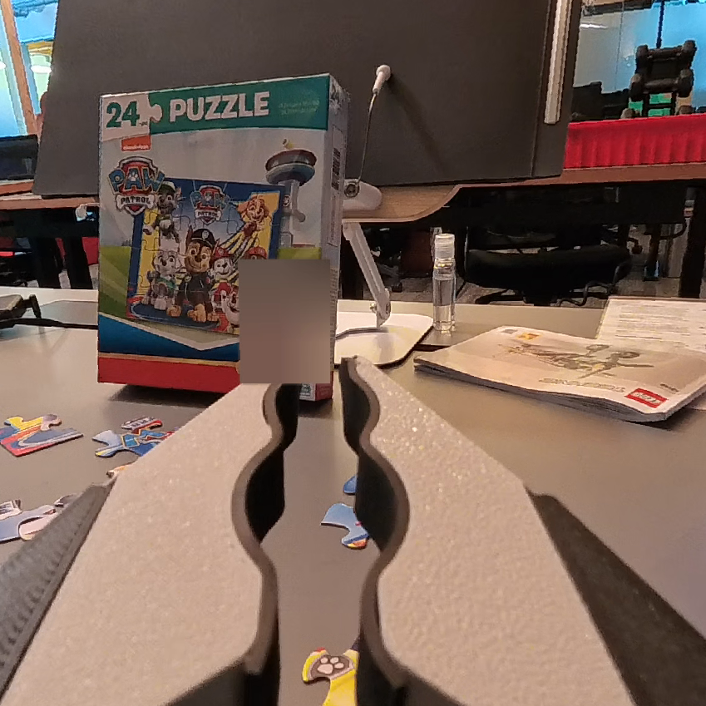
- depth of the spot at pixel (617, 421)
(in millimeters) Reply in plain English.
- The distance between the lens and the spot at pixel (617, 421) is 427 mm.
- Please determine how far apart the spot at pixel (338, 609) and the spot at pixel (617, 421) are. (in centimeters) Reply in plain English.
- Taking depth into account, the spot at pixel (338, 609) and the spot at pixel (617, 421) are 24.7 cm apart.
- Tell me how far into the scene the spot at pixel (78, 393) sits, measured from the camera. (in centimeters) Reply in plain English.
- The spot at pixel (78, 393) sits 52.4 cm from the camera.
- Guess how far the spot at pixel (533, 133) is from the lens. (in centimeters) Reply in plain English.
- The spot at pixel (533, 133) has a depth from the camera of 46.2 cm.
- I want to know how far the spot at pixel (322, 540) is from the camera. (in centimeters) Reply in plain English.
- The distance from the camera to the spot at pixel (322, 540) is 31.0 cm.
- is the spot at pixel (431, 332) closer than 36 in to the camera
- yes
